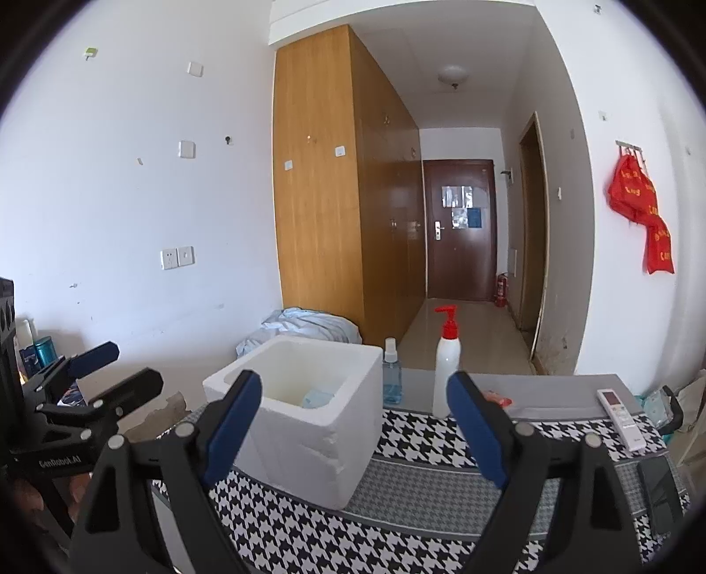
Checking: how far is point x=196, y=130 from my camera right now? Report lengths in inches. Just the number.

38.7

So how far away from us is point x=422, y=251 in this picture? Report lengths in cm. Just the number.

357.5

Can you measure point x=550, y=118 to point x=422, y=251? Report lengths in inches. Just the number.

100.1

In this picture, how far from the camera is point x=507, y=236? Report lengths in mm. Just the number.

3254

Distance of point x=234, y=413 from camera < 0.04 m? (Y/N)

N

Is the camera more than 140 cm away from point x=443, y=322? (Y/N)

Y

